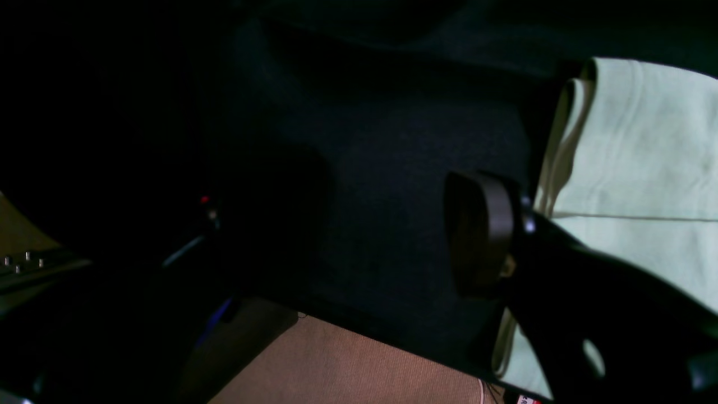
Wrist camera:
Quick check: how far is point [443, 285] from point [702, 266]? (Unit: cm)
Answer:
~13.0 centimeters
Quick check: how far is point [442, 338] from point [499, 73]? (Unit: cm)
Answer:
~16.4 centimeters
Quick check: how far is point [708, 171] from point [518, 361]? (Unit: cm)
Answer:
~13.6 centimeters
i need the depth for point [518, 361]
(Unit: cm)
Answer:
~17.0 centimeters
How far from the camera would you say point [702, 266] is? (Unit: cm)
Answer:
~15.2 centimeters
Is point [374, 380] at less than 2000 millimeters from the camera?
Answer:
Yes
